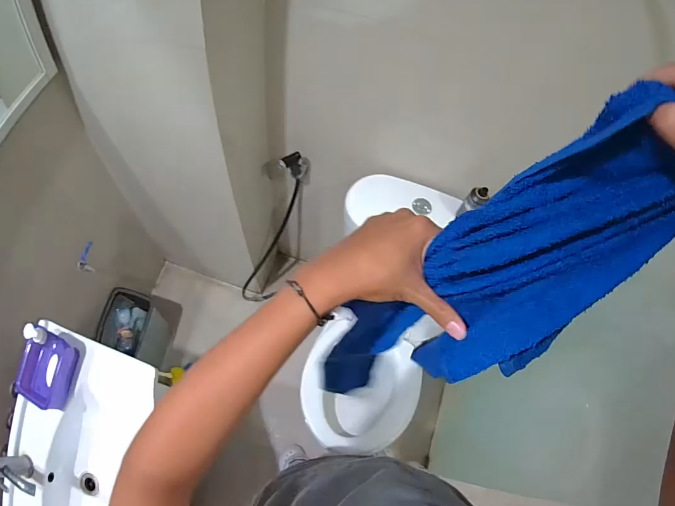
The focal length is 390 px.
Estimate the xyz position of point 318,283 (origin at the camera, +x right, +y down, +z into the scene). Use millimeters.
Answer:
(-15, 24, 312)

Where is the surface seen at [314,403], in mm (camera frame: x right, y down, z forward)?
(-76, 431, 1077)

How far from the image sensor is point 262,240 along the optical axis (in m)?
1.44

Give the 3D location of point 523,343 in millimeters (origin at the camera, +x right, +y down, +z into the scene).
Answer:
(150, 72, 286)

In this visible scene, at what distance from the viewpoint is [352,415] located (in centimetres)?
115.3

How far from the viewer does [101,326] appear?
1.21 m

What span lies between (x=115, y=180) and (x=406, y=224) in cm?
110.9

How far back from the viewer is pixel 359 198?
94.4cm

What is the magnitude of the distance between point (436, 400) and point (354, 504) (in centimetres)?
125.7

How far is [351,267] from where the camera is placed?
31.5 centimetres

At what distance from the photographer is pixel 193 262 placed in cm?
145.7

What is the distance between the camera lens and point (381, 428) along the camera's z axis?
1.10m

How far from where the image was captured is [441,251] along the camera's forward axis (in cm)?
31.7

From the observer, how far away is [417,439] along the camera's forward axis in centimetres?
142.8
